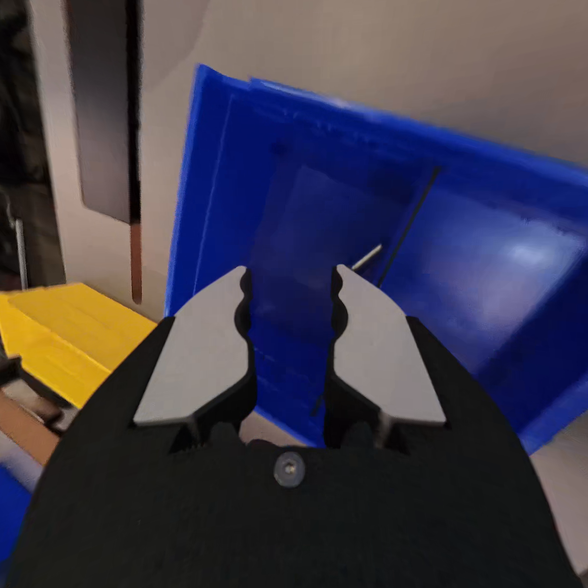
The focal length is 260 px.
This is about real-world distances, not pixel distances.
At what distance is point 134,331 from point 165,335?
12.89 inches

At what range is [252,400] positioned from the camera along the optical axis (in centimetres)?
7.8

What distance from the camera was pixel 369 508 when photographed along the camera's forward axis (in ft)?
0.149

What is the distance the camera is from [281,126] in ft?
0.680

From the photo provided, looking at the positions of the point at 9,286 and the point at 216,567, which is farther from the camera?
the point at 9,286

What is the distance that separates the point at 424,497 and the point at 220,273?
0.745 ft

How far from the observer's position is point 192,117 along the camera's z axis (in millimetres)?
154

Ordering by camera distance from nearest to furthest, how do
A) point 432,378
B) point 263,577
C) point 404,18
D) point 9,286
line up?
point 263,577, point 432,378, point 404,18, point 9,286

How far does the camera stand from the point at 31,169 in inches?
60.87

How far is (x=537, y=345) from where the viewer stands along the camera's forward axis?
0.683 ft

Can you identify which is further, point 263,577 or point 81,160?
point 81,160

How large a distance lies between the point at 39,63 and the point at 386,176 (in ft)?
1.483

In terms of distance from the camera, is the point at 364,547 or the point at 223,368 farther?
the point at 223,368

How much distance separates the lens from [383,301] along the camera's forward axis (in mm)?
100

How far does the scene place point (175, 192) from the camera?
0.300 m

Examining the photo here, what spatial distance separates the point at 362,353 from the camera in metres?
0.079

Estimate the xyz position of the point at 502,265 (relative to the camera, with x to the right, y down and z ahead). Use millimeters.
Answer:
(160, -22, 200)

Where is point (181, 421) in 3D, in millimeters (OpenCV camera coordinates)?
(-26, 30, 62)

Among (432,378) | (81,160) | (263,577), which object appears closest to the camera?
(263,577)

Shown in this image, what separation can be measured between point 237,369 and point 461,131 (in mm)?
223

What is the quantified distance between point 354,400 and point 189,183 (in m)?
0.169

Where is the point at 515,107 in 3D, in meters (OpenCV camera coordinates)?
(0.147, -0.124, 0.169)

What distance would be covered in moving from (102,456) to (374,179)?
23.1cm
